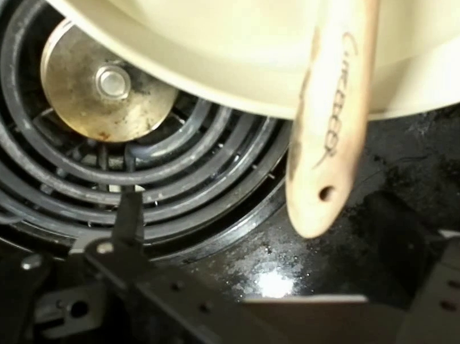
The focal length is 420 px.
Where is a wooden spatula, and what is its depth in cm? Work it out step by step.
Location: (330, 119)
Endpoints: (301, 92), (368, 104)
Size in the image = √((368 - 301)² + (104 - 92)²) = 68 px
Physical size ≈ 2.1 cm
Distance from the camera = focal length · physical size / size in the image = 420 · 2.1 / 68 = 13.0 cm
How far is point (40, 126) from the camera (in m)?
0.194
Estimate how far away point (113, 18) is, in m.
0.139
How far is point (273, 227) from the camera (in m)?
0.251
